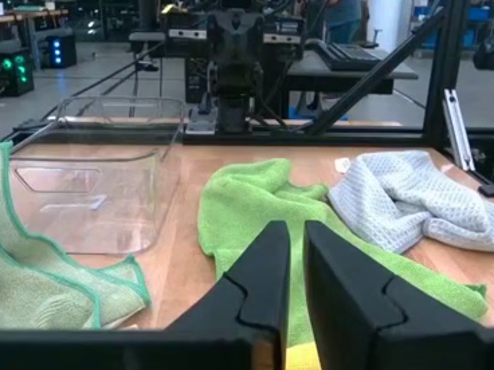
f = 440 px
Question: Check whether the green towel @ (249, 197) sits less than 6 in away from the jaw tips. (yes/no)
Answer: no

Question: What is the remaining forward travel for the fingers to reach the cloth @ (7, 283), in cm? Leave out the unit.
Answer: 19.0

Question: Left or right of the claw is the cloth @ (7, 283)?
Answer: left

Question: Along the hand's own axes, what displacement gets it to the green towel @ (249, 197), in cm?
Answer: 2.0 to the left, 12.6 down, 31.4 forward

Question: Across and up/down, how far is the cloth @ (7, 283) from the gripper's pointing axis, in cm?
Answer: 20.7 to the left, 14.6 down

